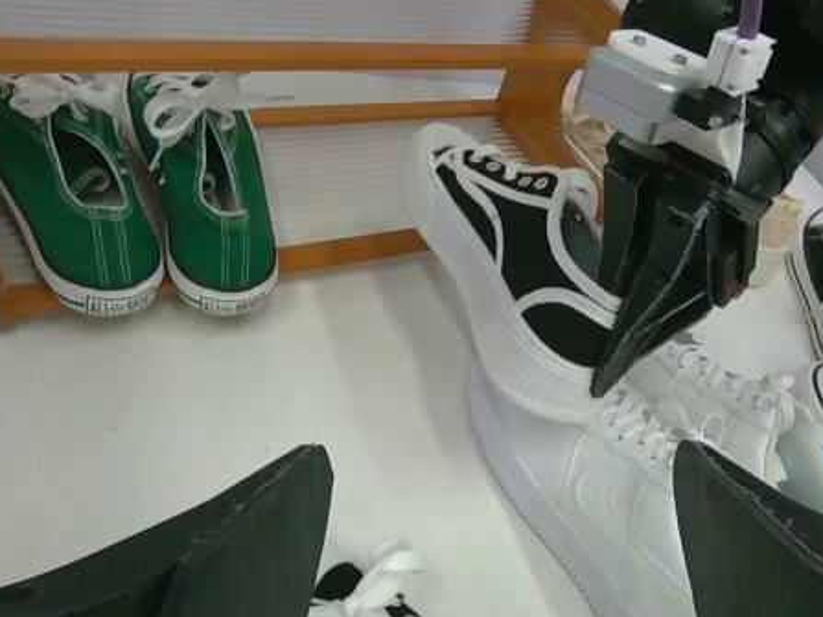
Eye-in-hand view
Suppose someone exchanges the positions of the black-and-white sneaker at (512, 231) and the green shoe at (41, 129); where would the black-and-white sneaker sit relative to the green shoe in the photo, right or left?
left
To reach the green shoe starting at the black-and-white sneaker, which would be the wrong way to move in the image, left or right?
right
